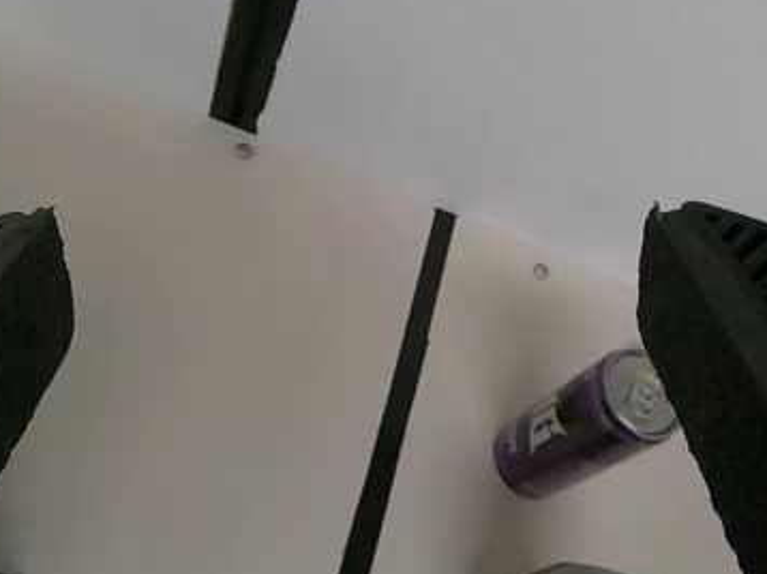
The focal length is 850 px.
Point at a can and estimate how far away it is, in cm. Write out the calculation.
Position in the image: (611, 412)
Edge pixels: (559, 387), (601, 470)
Size in the image = √((601 − 559)² + (470 − 387)²) = 93 px
Real size ≈ 5.3 cm
Depth = focal length × real size ÷ size in the image = 850 × 5.3 ÷ 93 = 48.4 cm
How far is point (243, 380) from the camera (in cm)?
55.9
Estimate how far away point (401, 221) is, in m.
0.668
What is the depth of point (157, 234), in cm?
59.5
